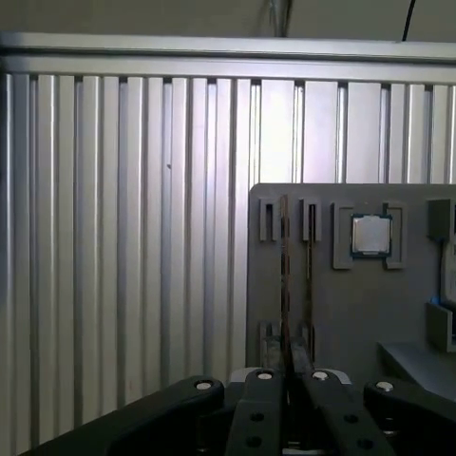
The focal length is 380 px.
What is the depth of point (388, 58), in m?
0.336
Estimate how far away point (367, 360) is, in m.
0.339
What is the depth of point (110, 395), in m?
0.342
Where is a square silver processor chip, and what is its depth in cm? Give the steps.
Position in the image: (371, 230)
Edge pixels: (371, 215), (371, 256)
Size in pixels = 256 - 215 = 41 px
Actual size ≈ 3.5 cm
Depth = focal length · actual size / size in pixels = 380 · 3.5 / 41 = 32.4 cm
